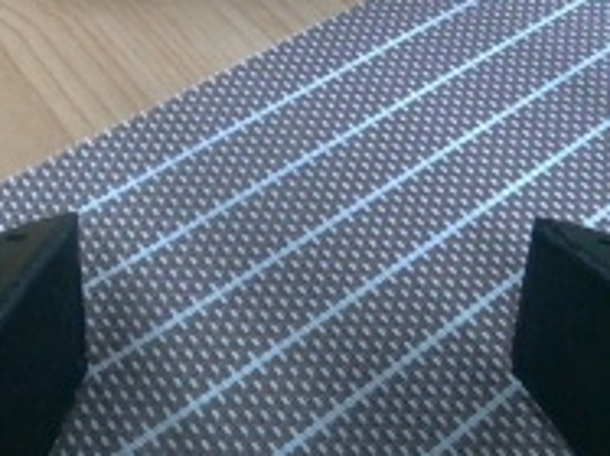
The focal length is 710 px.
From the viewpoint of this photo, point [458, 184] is 13.0 cm away.
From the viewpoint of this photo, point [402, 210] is 12.5 cm away.
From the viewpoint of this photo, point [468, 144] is 13.5 cm away.
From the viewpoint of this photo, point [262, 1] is 14.8 cm away.
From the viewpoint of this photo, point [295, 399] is 10.5 cm away.
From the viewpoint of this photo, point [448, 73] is 14.4 cm away.
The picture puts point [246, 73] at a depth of 13.7 cm.
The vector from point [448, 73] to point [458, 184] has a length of 2.7 cm.
